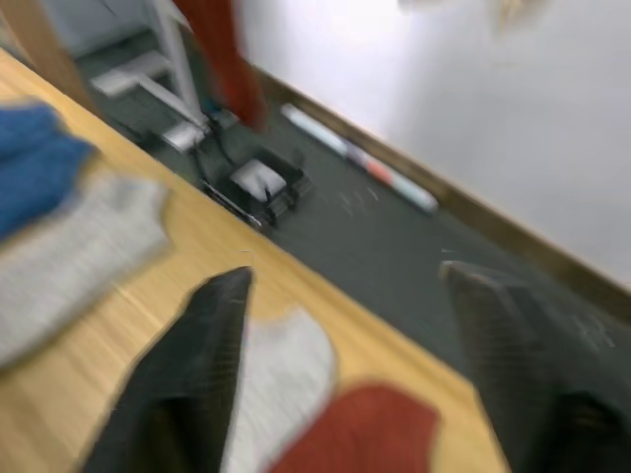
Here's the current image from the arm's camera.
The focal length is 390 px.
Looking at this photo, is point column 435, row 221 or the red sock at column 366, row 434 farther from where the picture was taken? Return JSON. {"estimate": "point column 435, row 221"}
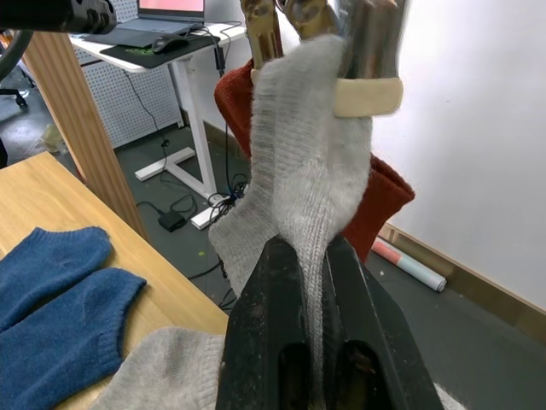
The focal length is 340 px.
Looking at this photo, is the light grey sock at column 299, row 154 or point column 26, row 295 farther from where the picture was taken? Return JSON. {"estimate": "point column 26, row 295"}
